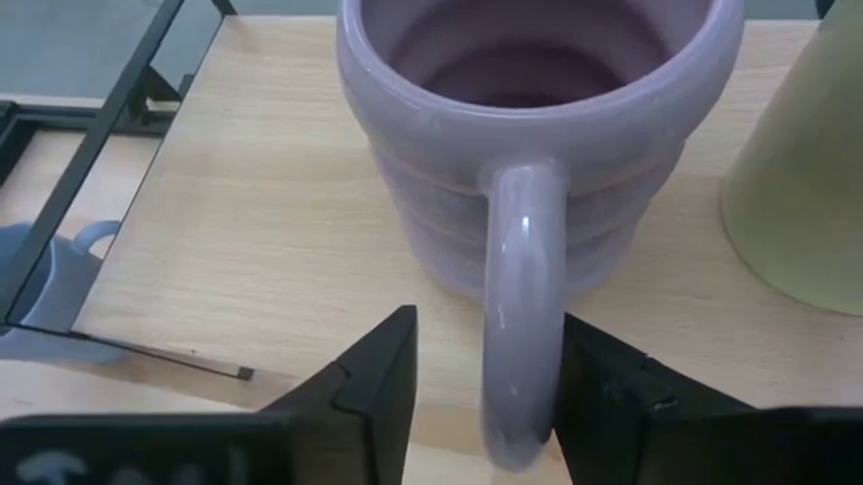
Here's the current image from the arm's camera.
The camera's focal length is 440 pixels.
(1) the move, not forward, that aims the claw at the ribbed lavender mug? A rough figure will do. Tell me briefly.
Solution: About 0 inches right and 2 inches up.
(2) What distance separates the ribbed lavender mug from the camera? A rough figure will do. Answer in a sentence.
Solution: The ribbed lavender mug sits about 3 inches away.
